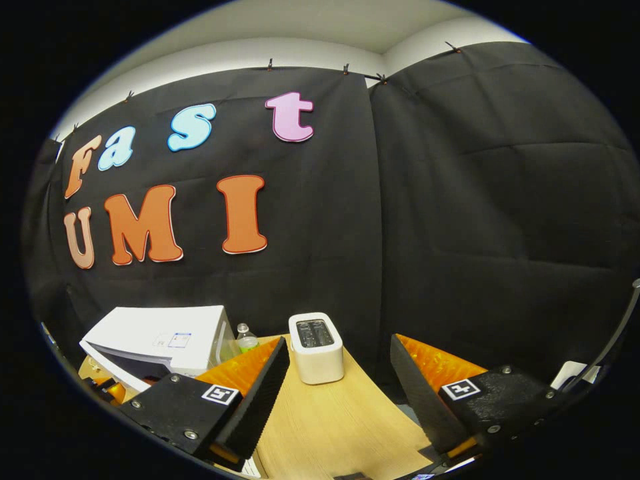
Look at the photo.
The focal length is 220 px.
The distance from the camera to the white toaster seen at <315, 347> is 45.5 cm.
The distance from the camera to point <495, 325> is 44.5 cm.
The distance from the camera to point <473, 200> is 52.5 cm.
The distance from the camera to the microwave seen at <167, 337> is 34.5 cm.
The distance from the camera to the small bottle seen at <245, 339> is 48.0 cm.
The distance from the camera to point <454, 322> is 58.6 cm.
